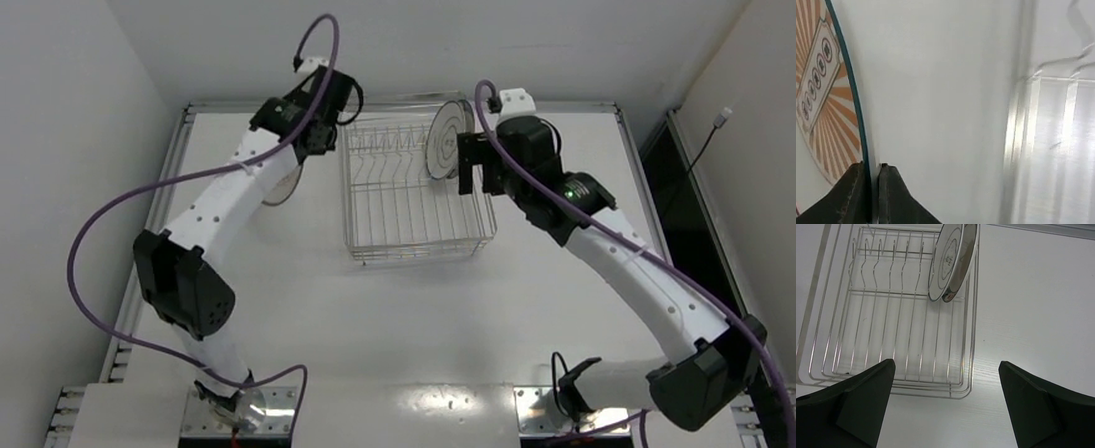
At what distance from the camera does the spot at pixel 871,74 appear?
(A) 559 mm
(B) 1135 mm
(C) 796 mm
(D) 392 mm
Answer: (D) 392 mm
At what distance from the camera does the spot at pixel 991,214 appear?
(A) 765 mm
(B) 188 mm
(C) 93 mm
(D) 379 mm
Answer: (D) 379 mm
At what distance from the camera does the spot at pixel 1005,56 appear?
(A) 845 mm
(B) 379 mm
(C) 1261 mm
(D) 566 mm
Answer: (B) 379 mm
At what distance from the camera does the spot at pixel 1021,202 appear?
(A) 853 mm
(B) 566 mm
(C) 1285 mm
(D) 376 mm
Answer: (D) 376 mm
At what distance from the camera does the spot at pixel 870,57 appear?
(A) 392 mm
(B) 813 mm
(C) 189 mm
Answer: (A) 392 mm
At what distance from the camera does the spot at pixel 1015,113 appear?
(A) 212 mm
(B) 672 mm
(C) 119 mm
(D) 378 mm
Answer: (D) 378 mm
Can you measure the spot at pixel 947,127 to the spot at pixel 991,214?
(A) 95 mm
(B) 142 mm
Answer: (A) 95 mm
